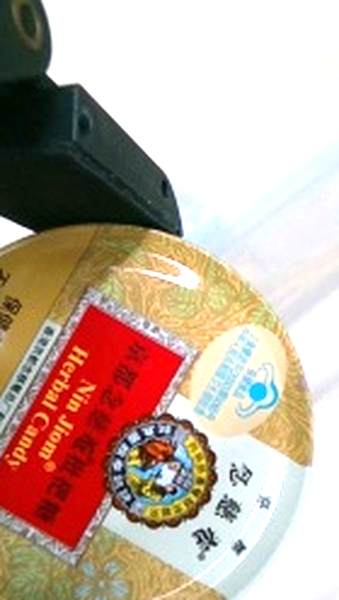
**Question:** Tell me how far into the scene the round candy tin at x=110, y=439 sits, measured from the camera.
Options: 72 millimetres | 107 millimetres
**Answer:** 72 millimetres

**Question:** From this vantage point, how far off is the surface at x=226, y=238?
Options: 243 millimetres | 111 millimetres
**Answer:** 243 millimetres

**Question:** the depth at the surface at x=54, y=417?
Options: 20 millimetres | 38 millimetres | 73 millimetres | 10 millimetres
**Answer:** 73 millimetres

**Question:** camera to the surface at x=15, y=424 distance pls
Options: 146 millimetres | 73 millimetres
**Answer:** 73 millimetres

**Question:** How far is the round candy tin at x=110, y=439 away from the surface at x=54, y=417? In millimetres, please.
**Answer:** 8 millimetres.

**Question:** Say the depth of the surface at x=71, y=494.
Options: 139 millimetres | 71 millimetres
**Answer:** 71 millimetres

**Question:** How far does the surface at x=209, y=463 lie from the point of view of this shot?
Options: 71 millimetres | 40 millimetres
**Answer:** 71 millimetres

